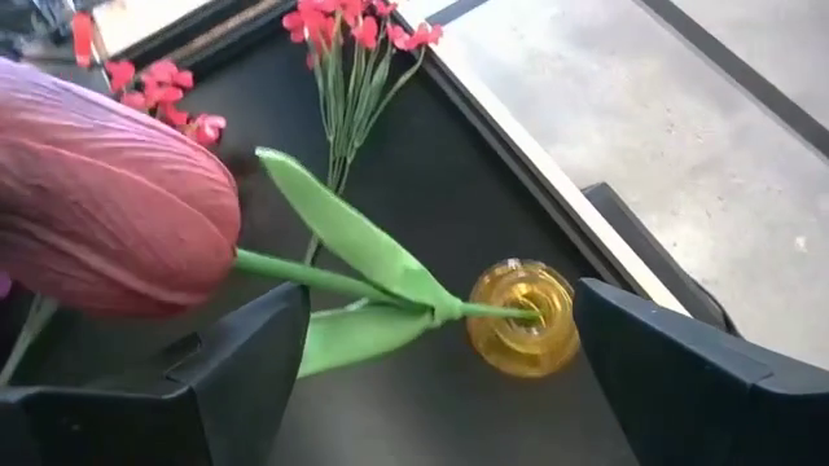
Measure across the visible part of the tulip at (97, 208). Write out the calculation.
Actual span ≈ 3.5 cm
Opposite edges: (62, 301), (135, 112)
Apparent span = sqrt((135 - 62)^2 + (301 - 112)^2) = 203 px
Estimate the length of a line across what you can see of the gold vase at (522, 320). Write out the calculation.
Actual span ≈ 7.6 cm
Opposite edges: (522, 260), (522, 376)
Apparent span = 376 - 260 = 116 px
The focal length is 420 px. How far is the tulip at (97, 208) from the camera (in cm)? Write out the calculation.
Distance = focal length * actual span / apparent span = 420 * 3.5 / 203 = 7.2 cm
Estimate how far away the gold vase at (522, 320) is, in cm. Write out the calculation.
Distance = focal length * actual span / apparent span = 420 * 7.6 / 116 = 27.5 cm
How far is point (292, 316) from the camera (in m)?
0.091
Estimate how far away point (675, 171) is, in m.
1.217
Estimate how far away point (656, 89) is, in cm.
130.9
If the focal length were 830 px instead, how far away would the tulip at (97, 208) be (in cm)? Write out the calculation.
Distance = focal length * actual span / apparent span = 830 * 3.5 / 203 = 14.3 cm
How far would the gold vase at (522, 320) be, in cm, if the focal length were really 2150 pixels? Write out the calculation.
Distance = focal length * actual span / apparent span = 2150 * 7.6 / 116 = 140.9 cm
